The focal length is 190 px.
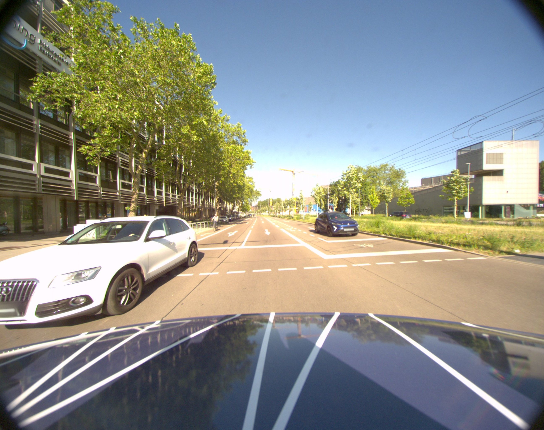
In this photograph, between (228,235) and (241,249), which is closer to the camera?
(241,249)

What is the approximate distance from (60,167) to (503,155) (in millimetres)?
60456

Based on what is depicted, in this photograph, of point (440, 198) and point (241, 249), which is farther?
point (440, 198)

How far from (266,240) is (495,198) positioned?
44308 millimetres

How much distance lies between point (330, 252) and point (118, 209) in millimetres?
25497

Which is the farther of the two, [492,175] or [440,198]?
[440,198]

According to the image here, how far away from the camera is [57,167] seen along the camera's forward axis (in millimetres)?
15356

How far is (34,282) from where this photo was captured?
2.51 m

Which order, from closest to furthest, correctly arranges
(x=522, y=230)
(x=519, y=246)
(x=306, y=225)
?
(x=519, y=246) < (x=522, y=230) < (x=306, y=225)

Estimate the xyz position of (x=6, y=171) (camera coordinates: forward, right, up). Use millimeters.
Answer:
(12093, -16866, 2877)

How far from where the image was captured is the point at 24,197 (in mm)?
15234

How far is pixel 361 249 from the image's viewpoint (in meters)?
8.20

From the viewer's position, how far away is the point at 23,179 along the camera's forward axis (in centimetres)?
1213

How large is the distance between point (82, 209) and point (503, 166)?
6329cm

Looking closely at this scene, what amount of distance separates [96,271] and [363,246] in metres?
9.34

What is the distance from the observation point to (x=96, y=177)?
20.3 metres

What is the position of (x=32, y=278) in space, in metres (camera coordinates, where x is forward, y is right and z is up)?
(2.59, -3.26, -0.84)

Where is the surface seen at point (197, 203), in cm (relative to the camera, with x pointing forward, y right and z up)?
(4720, -1866, 339)

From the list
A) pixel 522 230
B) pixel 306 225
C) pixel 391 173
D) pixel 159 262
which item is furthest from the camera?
pixel 391 173

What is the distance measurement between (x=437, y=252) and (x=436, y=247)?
0.84 m

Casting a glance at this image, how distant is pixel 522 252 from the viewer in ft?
21.2

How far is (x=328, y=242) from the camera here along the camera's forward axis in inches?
416

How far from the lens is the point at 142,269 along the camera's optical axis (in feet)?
11.9
